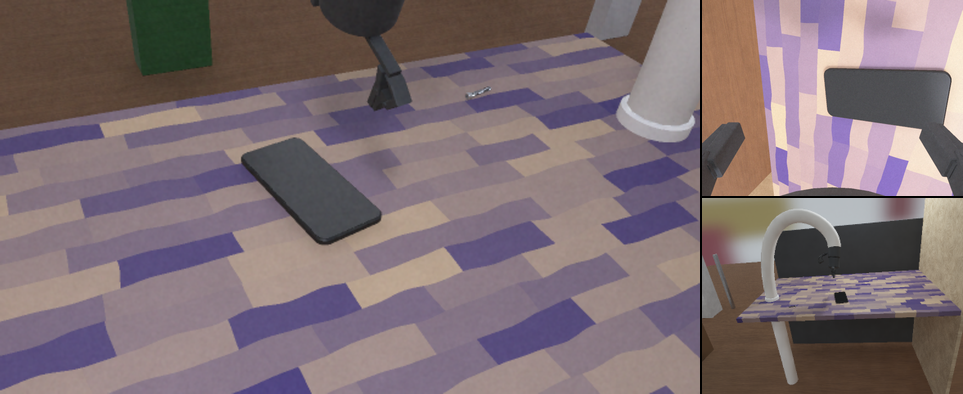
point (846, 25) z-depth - 8.8 in
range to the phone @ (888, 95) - 8.9 in
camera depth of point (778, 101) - 12.8 in
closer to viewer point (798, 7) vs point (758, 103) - point (798, 7)
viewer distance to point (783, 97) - 12.5 in
